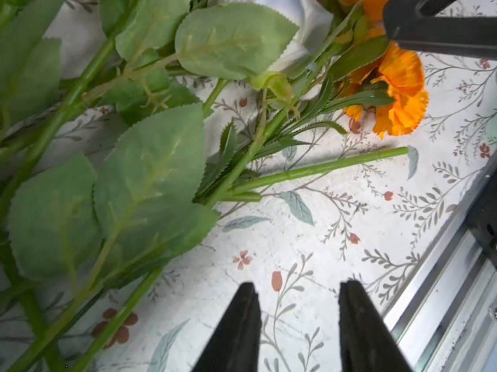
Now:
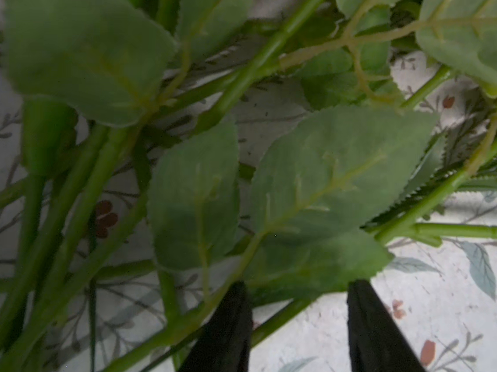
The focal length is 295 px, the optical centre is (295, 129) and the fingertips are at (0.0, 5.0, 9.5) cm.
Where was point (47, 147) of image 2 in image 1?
out of view
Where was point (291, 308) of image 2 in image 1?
[147, 280]
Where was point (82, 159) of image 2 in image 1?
out of view
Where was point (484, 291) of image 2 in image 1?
[304, 222]
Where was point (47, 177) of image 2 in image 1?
out of view
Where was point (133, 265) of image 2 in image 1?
out of view
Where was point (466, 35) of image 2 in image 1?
[210, 56]
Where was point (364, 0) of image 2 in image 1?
[137, 48]
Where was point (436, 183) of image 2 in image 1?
[241, 156]
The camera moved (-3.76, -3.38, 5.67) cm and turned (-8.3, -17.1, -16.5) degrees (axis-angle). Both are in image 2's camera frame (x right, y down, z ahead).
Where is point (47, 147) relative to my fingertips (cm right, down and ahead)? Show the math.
Same point in image 1: out of view, so can't triangulate
Depth by eye ≈ 8.7 cm
Right of the camera = (x - centre x) × depth / focal length = (47 - 295) × 8.7 / 295 = -7.3 cm
Down from the camera = (y - centre y) × depth / focal length = (147 - 129) × 8.7 / 295 = 0.5 cm
Offset = (right, down, depth) - fingertips = (-7.3, 0.5, 8.7) - (0.0, 5.0, 9.5) = (-7.3, -4.5, -0.8) cm
Between the fingers? no
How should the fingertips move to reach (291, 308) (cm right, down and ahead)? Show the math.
Same point in image 1: (147, 280)
Lens distortion: small
With the camera's turn undone = (147, 280) rotated by (8.3, 17.1, 16.5) degrees = (224, 189)
Disparity in y = 189 - 308 = -119 px
Pixels from centre = 189 - 129 = 60 px
Depth = (focal length × move down - pixels from centre × move ahead) / disparity = (295 × (-3.38) - 60 × 5.67) / (-119) = (-997.1 - 340.2) / (-119) = -1337.3 / (-119) = 11.2 cm
Right of the camera ≈ -0.2 cm
Down from the camera ≈ 6.3 cm
Offset = (right, down, depth) - fingertips = (-0.2, 6.3, 11.2) - (0.0, 5.0, 9.5) = (-0.2, 1.3, 1.7) cm
Between the fingers? no
